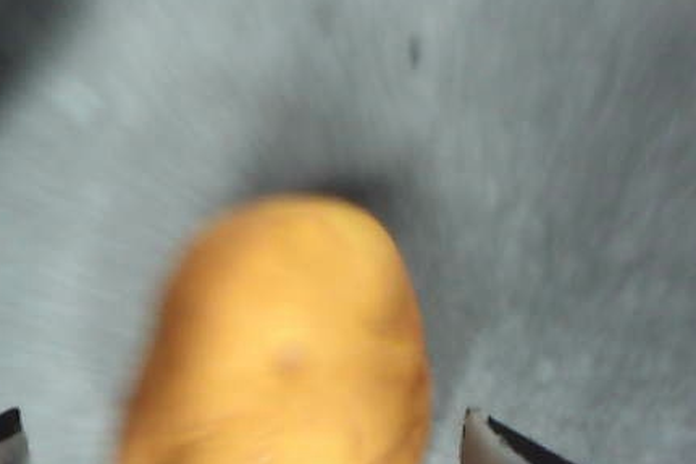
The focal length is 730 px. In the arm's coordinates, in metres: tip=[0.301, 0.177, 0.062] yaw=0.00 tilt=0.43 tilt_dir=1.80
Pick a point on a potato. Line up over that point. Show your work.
Potato: pixel (273, 434)
Where the gripper would land: (247, 424)
Error right in the image ≈ 0.005 m
Error up in the image ≈ -0.002 m
Image right, in the arm's axes = (cos(yaw), sin(yaw)) = (cos(0.00), sin(0.00)) = (1.000, 0.000)
Image up, in the arm's axes = (-sin(yaw), cos(yaw)) = (0.000, 1.000)
Move = error right × image right + error up × image up = 0.005 × (1.000, 0.000) + (-0.002) × (0.000, 1.000) = (0.005, -0.002) m
Target = tip + move = (0.301, 0.177) + (0.005, -0.002) = (0.306, 0.175) m
Distance to move = √(0.005² + (-0.002)²) = 0.005 m
Lined up to begin with (within 0.02 m)? 0.005 < 0.02, so yes
